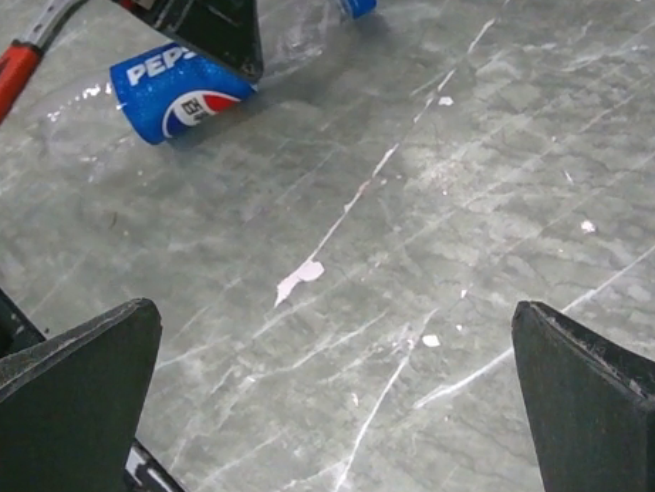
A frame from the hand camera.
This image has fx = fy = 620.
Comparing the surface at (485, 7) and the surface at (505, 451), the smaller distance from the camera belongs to the surface at (505, 451).
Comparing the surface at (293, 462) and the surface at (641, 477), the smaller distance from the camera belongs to the surface at (641, 477).
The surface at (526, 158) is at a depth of 32 cm.
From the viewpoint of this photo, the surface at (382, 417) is 30 cm away.
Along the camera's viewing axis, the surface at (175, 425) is 33 cm out.
